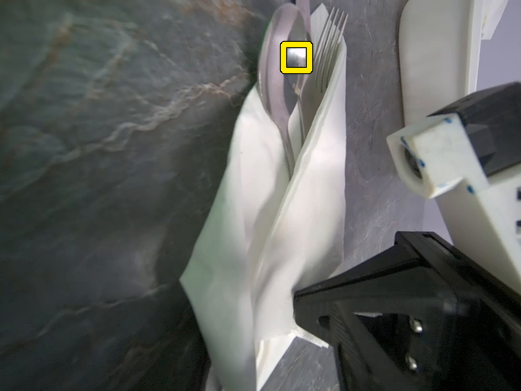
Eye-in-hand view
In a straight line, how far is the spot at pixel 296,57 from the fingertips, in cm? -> 11.5
